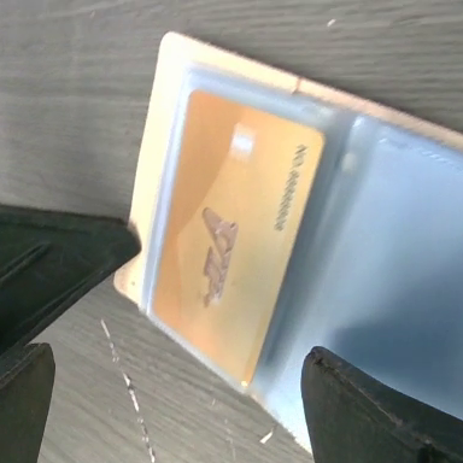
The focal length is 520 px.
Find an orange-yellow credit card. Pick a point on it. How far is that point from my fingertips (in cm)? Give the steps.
Where the fingertips would meet: at (173, 359), depth ≈ 14.9 cm
Orange-yellow credit card: at (248, 151), depth ≈ 15.8 cm
Forward = object depth - fingertip depth = 15.8 - 14.9 = 0.9 cm
Right of the fingertips ≈ 2.3 cm
Down from the fingertips ≈ -6.2 cm
Distance = sqrt(forward^2 + right^2 + down^2) = sqrt(0.9^2 + 2.3^2 + (-6.2)^2) = 6.7 cm
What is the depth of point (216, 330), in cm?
18.3
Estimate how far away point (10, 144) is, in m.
0.279
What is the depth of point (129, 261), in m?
0.212
